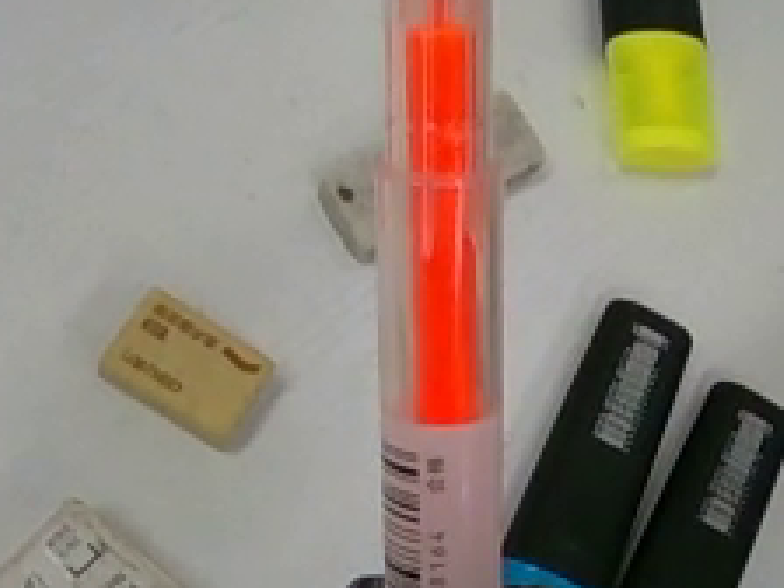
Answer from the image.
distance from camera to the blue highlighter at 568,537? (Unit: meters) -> 0.313 m
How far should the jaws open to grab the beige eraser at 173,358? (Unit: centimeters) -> 2.2 cm
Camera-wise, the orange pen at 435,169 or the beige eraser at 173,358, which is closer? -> the orange pen
